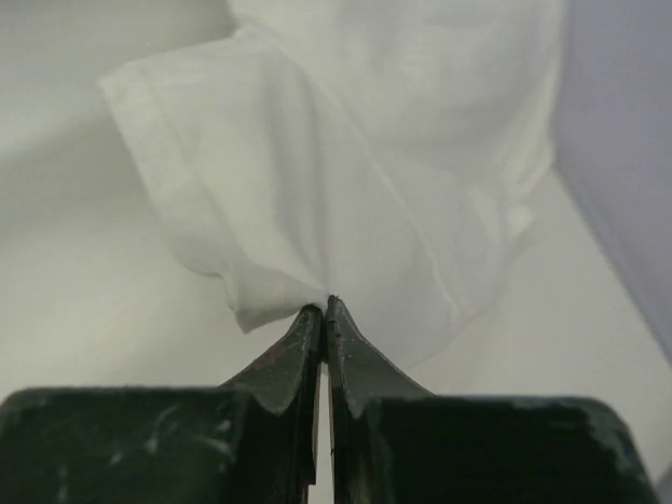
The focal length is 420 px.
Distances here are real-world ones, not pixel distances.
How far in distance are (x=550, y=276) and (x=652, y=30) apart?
292 mm

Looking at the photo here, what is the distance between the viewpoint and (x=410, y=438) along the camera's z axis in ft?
0.104

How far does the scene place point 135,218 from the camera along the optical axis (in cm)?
41.9

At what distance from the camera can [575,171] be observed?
0.570m

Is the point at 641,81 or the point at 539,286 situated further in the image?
the point at 539,286

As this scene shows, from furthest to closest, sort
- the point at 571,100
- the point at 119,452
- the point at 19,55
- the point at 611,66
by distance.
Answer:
the point at 571,100, the point at 611,66, the point at 19,55, the point at 119,452

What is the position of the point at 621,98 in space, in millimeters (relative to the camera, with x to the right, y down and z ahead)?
(331, -177, 483)

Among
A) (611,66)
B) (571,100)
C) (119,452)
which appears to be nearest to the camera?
(119,452)

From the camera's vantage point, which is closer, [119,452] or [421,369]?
[119,452]

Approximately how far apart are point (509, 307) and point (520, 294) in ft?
0.082

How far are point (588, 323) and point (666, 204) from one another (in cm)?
17.3

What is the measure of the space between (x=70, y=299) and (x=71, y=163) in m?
0.135

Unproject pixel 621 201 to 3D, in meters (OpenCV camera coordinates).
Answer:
(0.369, -0.065, 0.539)

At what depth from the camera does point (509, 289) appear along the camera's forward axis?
532 millimetres

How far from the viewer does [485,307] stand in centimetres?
50.9

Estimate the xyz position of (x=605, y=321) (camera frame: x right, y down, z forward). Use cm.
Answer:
(36.7, 9.4, 56.9)

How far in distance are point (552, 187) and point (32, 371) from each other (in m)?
0.646

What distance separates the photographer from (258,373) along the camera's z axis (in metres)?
0.084

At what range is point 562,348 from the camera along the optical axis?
536mm

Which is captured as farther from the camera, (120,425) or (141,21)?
(141,21)

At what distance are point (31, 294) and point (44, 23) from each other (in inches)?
11.19

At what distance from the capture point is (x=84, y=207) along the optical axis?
1.338 feet

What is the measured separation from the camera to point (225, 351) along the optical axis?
41.5 centimetres
